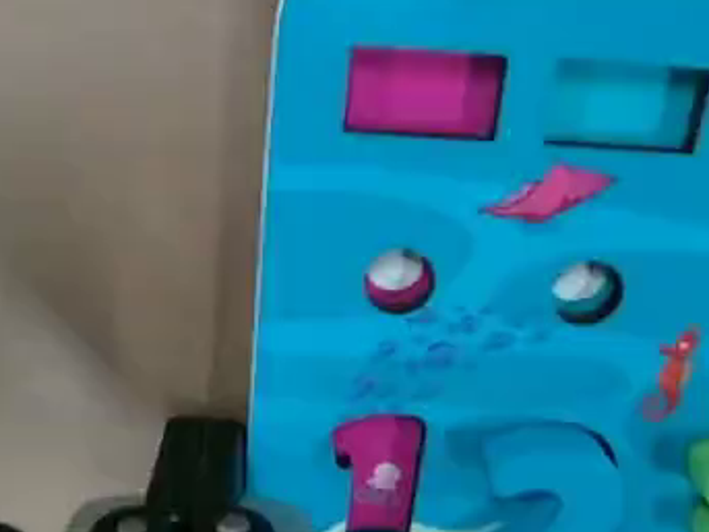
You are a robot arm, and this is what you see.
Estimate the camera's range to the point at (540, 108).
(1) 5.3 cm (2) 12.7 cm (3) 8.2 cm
(2) 12.7 cm
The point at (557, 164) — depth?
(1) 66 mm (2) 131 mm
(2) 131 mm
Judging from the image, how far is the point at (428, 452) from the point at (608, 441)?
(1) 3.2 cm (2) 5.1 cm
(1) 3.2 cm
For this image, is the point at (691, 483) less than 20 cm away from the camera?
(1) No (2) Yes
(2) Yes
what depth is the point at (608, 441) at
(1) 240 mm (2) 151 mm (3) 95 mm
(2) 151 mm
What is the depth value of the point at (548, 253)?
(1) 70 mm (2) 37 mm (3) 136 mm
(3) 136 mm
